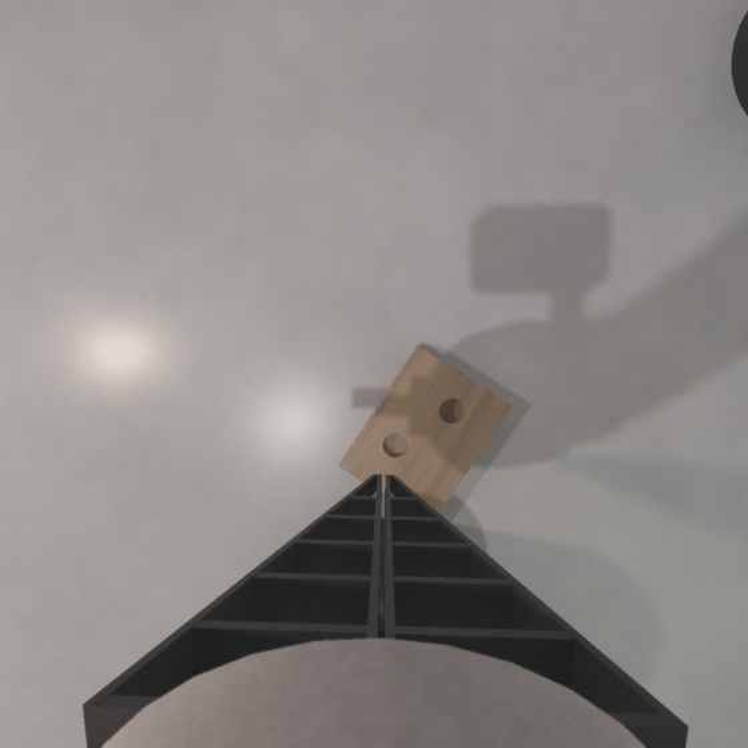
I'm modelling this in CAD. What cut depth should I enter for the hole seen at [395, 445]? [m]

0.006 metres

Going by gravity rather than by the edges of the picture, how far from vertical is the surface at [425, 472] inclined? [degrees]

90°

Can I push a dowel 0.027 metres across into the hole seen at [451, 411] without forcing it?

No

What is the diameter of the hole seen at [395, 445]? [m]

0.012 metres

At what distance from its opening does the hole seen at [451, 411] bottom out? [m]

0.007 metres

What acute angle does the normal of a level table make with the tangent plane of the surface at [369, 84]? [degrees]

90°

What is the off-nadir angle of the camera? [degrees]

4°

